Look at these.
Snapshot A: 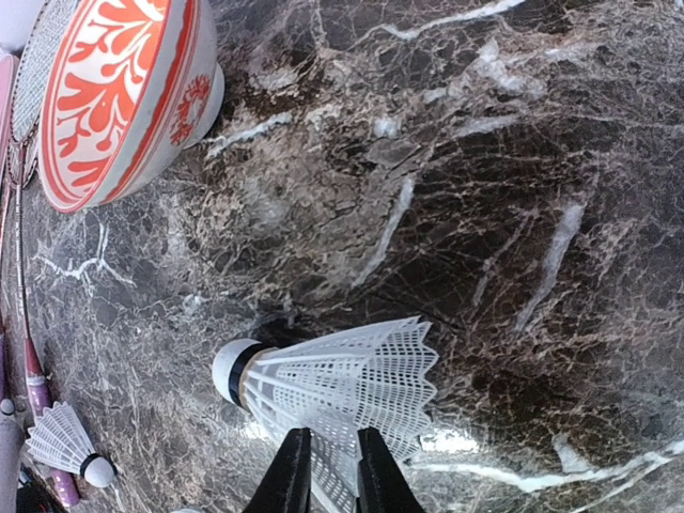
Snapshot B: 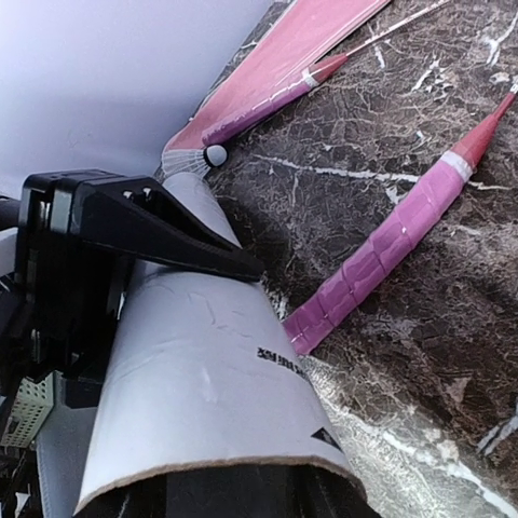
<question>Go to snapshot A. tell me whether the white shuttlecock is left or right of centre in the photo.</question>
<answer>left</answer>
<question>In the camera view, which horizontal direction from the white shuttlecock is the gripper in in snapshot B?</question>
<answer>right</answer>
